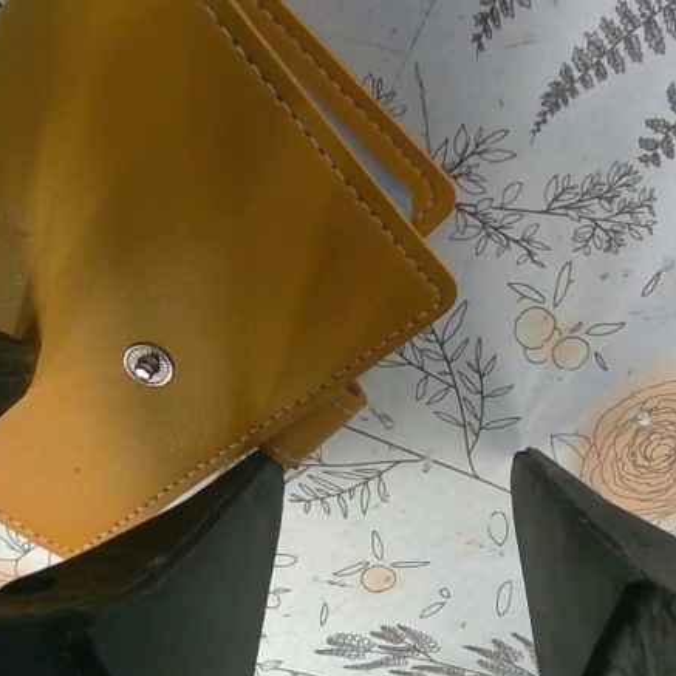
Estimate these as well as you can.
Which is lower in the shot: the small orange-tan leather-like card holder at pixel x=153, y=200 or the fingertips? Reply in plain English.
The fingertips are lower in the shot.

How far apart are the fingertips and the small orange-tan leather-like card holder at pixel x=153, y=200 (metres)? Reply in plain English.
About 0.075 metres straight-line.

